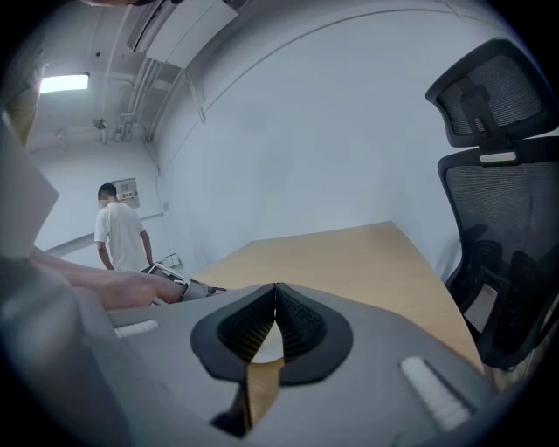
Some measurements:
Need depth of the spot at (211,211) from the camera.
119.5 cm

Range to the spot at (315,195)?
68.0 cm

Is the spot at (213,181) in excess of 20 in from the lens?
Yep

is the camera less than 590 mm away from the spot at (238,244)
Nope

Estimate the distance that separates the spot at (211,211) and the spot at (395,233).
134.7 cm

